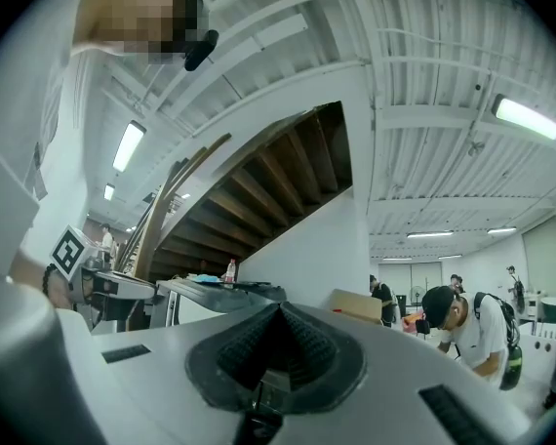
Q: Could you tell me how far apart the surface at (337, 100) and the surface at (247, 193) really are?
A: 108.0 centimeters.
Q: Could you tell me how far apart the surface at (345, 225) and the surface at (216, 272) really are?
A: 201.6 centimeters.
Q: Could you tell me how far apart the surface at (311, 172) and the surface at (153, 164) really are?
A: 243.2 centimeters.
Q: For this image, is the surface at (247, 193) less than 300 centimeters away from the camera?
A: Yep.
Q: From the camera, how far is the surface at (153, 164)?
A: 191.0 centimeters.
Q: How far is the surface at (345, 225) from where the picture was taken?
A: 184.9 centimeters.
